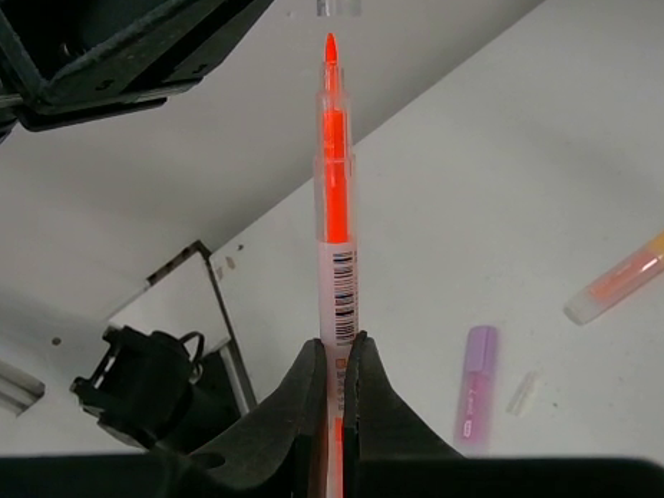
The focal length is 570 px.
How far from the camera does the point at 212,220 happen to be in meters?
0.794

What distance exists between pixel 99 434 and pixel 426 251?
42.1 centimetres

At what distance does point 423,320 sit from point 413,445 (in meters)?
0.435

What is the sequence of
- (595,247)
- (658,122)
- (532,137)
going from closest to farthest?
(595,247) < (658,122) < (532,137)

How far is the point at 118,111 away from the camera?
171mm

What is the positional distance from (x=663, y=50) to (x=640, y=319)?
323 millimetres

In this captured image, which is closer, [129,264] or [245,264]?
[245,264]

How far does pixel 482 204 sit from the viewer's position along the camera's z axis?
1.837 feet

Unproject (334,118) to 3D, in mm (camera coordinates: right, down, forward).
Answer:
(1, -30, 131)

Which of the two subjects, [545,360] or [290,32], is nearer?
[545,360]

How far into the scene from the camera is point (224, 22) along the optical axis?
0.145 m

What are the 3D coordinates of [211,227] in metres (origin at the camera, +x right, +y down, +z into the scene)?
(-0.166, -0.029, 0.798)

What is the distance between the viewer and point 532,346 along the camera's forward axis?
43.0 cm

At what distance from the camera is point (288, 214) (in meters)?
0.734

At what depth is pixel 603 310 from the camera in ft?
1.358

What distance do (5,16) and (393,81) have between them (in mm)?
680

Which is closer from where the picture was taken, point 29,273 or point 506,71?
point 506,71

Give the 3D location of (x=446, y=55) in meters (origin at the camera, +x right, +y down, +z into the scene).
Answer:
(0.157, -0.264, 0.778)

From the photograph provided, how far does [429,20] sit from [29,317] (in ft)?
1.927

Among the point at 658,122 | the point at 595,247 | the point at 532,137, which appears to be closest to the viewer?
the point at 595,247

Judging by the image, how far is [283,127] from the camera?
0.758m

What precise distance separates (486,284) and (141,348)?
0.296 m

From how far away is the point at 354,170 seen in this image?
718mm
